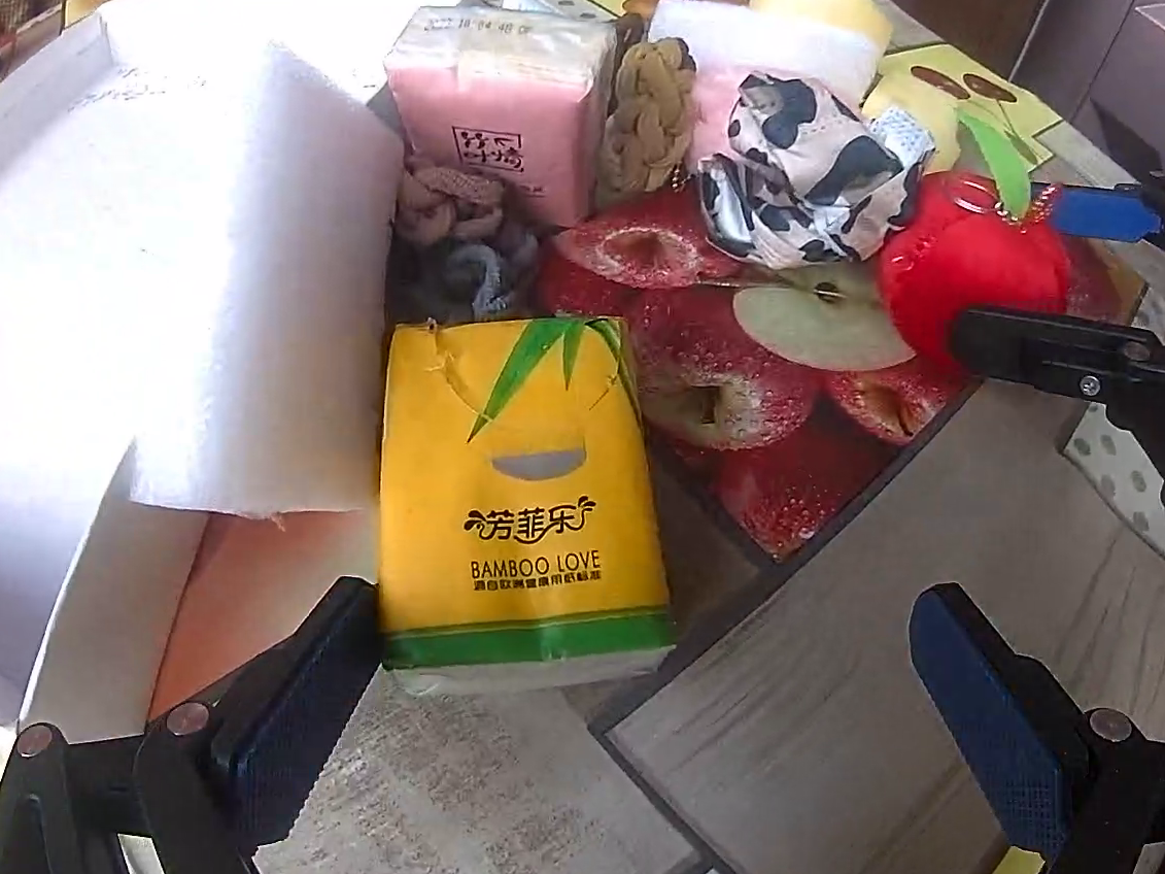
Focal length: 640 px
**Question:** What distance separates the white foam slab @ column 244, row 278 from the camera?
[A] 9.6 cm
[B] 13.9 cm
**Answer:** [A] 9.6 cm

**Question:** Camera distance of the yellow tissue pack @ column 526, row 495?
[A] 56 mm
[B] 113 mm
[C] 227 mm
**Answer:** [B] 113 mm

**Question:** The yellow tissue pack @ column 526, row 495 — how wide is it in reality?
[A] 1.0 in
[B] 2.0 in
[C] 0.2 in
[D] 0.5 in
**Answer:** [B] 2.0 in

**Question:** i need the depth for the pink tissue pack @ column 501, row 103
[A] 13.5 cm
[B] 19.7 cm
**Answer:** [A] 13.5 cm

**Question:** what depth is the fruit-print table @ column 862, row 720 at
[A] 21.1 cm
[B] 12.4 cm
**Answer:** [B] 12.4 cm

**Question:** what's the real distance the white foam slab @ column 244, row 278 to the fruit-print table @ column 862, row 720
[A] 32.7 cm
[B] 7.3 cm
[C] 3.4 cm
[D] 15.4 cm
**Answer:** [D] 15.4 cm

